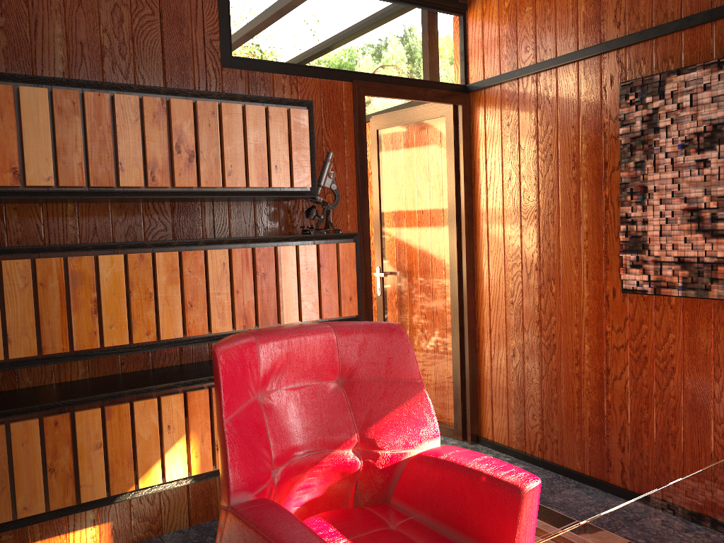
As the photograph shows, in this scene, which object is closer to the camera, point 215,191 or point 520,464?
point 215,191

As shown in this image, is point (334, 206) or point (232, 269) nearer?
point (232, 269)

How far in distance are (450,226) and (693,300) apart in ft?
4.49

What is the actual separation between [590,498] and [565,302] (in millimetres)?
874

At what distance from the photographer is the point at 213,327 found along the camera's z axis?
2.33 m

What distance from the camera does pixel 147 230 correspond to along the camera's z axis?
2492 mm

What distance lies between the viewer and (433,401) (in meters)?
3.69

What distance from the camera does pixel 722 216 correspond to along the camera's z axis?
2258 millimetres

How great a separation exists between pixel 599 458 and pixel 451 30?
7.46ft

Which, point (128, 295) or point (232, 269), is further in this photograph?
point (232, 269)

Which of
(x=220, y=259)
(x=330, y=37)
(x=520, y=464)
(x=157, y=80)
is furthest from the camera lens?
(x=520, y=464)

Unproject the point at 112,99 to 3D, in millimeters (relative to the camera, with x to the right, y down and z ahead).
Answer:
(-849, -585, 2131)

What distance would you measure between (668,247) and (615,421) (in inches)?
32.7

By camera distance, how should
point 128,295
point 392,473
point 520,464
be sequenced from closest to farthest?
point 392,473 → point 128,295 → point 520,464

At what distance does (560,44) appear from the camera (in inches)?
113

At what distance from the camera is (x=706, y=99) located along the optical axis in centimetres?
228

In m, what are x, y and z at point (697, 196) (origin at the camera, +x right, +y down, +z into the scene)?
(1.25, -0.28, 2.34)

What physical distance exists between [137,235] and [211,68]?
0.76m

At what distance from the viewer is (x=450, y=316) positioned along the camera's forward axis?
355 centimetres

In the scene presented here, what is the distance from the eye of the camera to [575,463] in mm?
2964

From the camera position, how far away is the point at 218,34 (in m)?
2.62

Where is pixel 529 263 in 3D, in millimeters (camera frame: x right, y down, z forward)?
(835, -40, 3117)

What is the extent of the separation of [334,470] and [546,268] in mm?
1731
